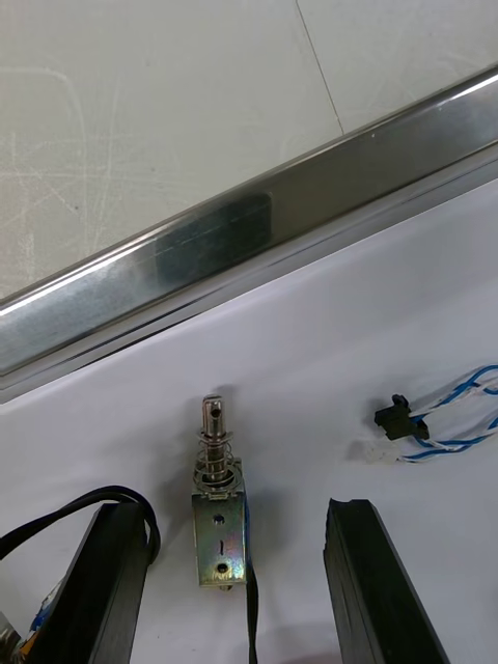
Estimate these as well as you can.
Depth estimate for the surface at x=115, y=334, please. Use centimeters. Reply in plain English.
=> 7.9 centimetres, roughly.
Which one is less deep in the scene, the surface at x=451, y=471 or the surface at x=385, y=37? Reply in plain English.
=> the surface at x=385, y=37
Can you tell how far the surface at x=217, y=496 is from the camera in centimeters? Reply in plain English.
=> The depth is 10.4 centimetres.
